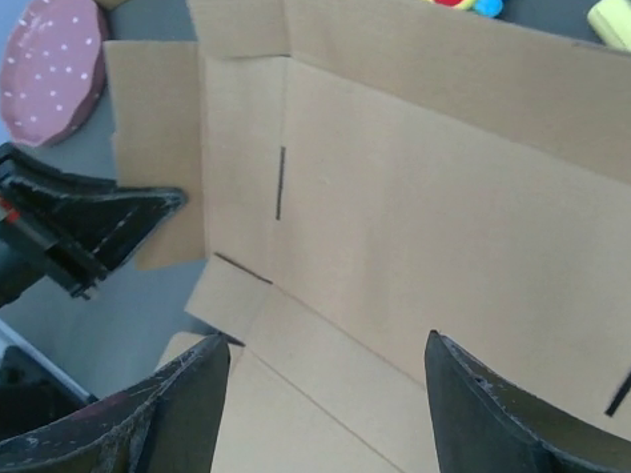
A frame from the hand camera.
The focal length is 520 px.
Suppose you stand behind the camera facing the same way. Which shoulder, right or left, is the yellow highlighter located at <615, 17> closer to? right
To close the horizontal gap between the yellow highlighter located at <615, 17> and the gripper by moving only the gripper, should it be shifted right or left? right
